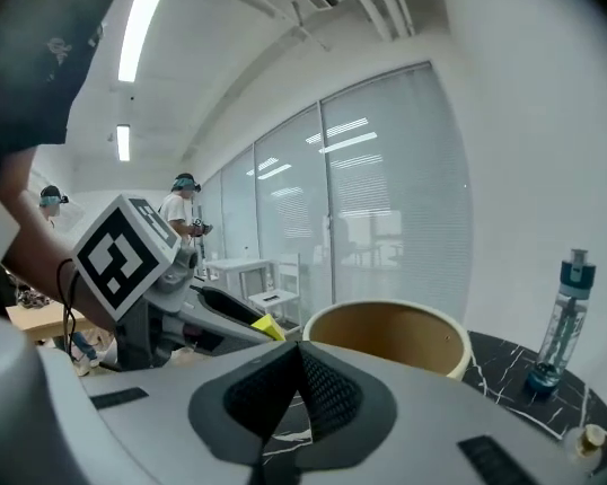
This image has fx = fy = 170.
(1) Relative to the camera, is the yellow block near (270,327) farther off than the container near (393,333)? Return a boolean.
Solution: False
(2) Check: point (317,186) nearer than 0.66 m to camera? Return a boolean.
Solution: False
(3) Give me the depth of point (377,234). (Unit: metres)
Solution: Around 1.27 m.
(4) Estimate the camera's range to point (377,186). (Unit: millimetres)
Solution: Around 1242 mm.
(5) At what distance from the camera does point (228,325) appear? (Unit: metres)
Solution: Around 0.13 m.
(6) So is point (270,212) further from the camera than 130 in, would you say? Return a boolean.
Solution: False
